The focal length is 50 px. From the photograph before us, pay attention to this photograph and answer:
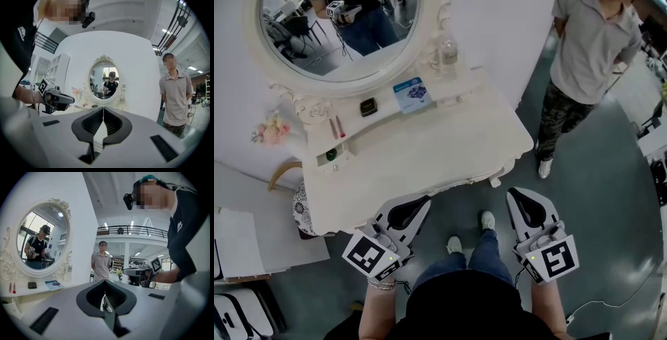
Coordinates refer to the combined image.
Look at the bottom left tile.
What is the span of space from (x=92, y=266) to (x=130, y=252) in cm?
377.7

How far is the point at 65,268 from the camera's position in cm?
41.2

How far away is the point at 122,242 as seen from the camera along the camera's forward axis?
8.363 feet

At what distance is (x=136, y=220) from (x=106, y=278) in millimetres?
5018

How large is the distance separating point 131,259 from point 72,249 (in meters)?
2.843

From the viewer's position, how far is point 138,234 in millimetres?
2352

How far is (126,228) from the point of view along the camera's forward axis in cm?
277.5

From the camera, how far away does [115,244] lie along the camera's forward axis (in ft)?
9.697

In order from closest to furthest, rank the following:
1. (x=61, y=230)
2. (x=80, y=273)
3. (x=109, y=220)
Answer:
1. (x=61, y=230)
2. (x=80, y=273)
3. (x=109, y=220)

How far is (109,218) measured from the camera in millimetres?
3856

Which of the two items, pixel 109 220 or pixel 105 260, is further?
pixel 109 220

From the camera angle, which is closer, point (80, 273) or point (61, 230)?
point (61, 230)

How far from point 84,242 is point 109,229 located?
298.4 cm

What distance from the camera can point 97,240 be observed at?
292.2 cm

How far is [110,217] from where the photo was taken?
3.748m

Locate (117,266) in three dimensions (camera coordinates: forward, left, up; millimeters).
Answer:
(5554, -1498, -1240)

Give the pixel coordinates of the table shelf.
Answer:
(40, 290)

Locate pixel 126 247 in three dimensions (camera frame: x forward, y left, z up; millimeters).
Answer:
(2386, -1075, 440)
